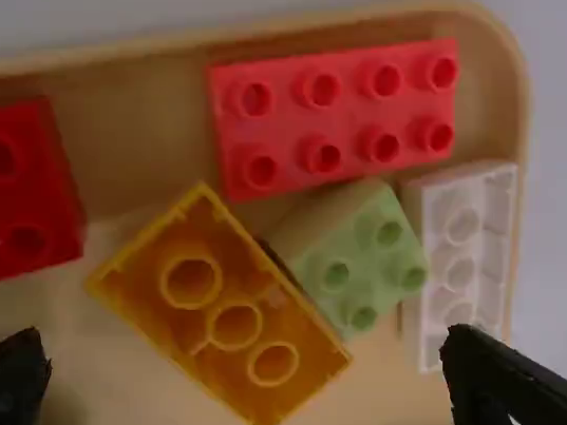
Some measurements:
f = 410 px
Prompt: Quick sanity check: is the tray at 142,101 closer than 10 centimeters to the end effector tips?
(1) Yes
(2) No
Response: (1)

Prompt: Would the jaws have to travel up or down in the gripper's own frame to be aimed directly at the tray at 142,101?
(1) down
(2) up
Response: (2)

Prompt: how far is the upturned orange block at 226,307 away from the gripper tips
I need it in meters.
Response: 0.011 meters

